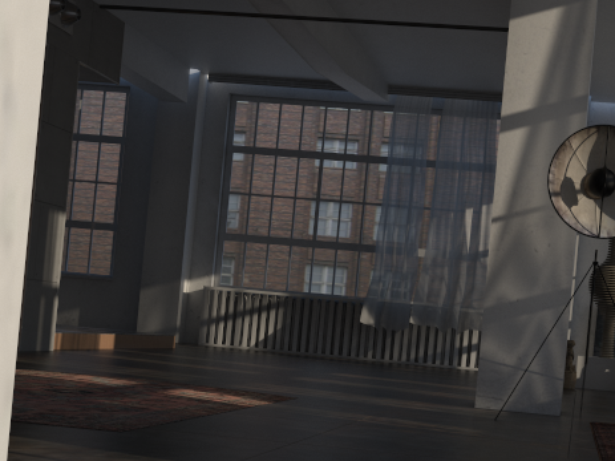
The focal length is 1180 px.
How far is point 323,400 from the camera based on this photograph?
7.44m

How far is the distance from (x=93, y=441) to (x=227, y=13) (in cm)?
786

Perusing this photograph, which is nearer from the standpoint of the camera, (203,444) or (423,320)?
(203,444)

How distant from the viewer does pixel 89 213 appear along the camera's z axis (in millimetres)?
18295

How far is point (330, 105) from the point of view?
1761cm

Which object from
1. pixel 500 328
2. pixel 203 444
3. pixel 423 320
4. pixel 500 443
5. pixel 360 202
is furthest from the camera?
pixel 360 202

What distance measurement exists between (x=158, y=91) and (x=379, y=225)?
3566 mm

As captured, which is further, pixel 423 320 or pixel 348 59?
pixel 423 320

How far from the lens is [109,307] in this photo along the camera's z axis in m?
18.1

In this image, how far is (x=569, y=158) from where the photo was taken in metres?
7.49

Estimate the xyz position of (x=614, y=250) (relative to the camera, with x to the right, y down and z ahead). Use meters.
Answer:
(3.57, 0.22, 13.44)

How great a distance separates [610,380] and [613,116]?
16.6ft

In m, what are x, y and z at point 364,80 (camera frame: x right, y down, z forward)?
(0.75, -1.93, 15.44)

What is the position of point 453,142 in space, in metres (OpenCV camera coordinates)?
(2.09, -1.26, 16.93)

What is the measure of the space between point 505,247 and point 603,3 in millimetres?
4840

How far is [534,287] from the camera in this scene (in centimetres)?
794

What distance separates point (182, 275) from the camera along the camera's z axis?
57.7 feet

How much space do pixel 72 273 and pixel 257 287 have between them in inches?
112

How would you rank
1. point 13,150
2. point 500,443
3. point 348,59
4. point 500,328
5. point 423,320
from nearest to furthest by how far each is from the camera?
point 13,150 < point 500,443 < point 500,328 < point 348,59 < point 423,320

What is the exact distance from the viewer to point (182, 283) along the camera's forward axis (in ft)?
57.8

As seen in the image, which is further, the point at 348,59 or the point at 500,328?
the point at 348,59

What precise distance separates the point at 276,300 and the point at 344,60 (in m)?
4.36

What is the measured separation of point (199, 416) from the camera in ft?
18.4
